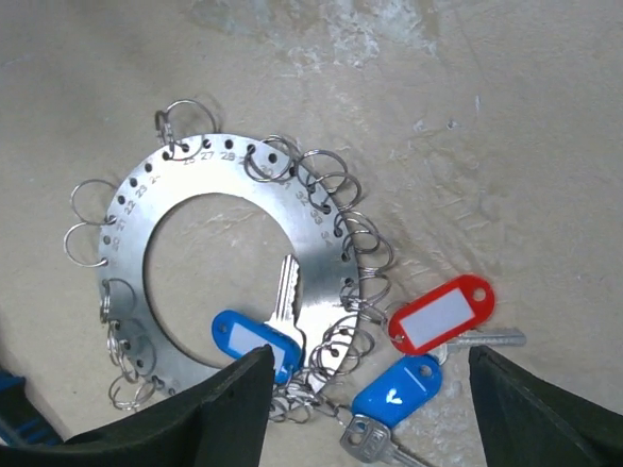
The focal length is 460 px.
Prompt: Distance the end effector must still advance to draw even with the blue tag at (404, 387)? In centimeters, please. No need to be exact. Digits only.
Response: 2

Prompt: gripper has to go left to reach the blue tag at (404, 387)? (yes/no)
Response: No.

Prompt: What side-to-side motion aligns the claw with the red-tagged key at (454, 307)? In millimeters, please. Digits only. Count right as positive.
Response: 35

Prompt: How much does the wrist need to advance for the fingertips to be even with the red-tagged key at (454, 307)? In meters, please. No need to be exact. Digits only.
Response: 0.04

